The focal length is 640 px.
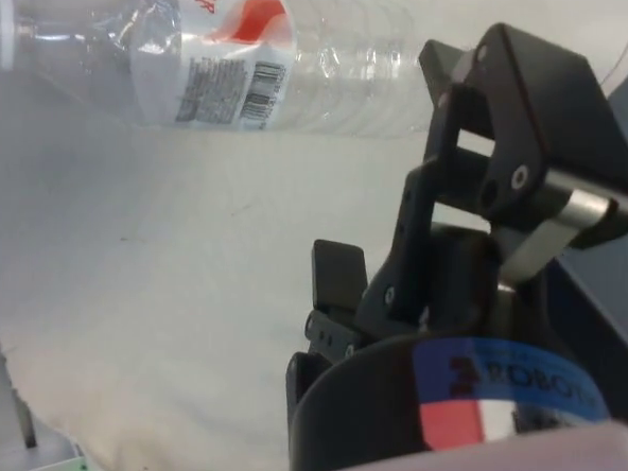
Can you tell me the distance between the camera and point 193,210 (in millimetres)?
391

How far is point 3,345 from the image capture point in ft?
1.334

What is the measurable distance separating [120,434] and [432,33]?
1.324ft

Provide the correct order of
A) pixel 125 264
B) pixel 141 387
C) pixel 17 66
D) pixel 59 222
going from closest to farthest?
pixel 17 66, pixel 59 222, pixel 125 264, pixel 141 387

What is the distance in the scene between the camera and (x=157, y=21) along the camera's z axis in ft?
0.781

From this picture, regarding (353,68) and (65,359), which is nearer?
(353,68)

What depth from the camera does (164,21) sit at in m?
0.239

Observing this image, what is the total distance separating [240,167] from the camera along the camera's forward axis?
38.2 cm

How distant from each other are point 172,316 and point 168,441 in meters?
0.192

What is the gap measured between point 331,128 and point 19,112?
0.472 ft

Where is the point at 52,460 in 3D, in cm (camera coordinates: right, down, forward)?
(-20.9, 18.0, 51.5)

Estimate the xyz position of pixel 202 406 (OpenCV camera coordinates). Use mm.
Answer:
(-100, 153, 572)

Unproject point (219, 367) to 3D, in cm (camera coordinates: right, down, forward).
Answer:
(-7.9, 11.0, 53.6)

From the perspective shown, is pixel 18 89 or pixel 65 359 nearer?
pixel 18 89

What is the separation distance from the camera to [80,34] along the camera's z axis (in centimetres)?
23.6

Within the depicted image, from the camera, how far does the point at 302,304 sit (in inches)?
20.45

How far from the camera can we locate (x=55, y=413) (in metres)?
0.467

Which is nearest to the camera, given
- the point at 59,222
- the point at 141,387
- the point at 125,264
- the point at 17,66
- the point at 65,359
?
the point at 17,66

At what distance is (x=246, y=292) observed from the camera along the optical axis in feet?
1.559

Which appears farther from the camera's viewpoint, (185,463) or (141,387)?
(185,463)

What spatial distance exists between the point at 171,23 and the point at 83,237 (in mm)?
173

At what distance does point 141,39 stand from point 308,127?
0.282 feet

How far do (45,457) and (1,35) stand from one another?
392 mm
